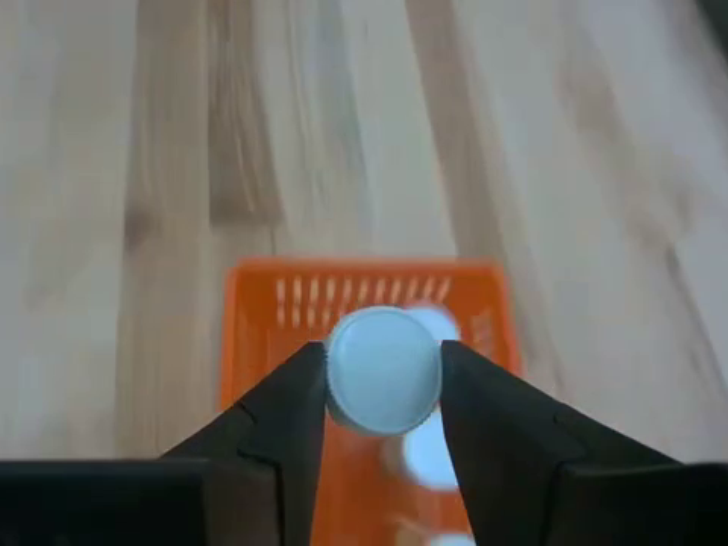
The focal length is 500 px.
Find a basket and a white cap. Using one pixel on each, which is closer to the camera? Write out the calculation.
Basket: pixel (291, 296), depth ~ 21.3 cm
White cap: pixel (382, 348), depth ~ 10.6 cm
Comparison: 10.6 < 21.3
Closer to the camera: white cap
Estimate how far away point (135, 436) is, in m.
0.219
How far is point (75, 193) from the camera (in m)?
0.259
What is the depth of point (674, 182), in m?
0.302
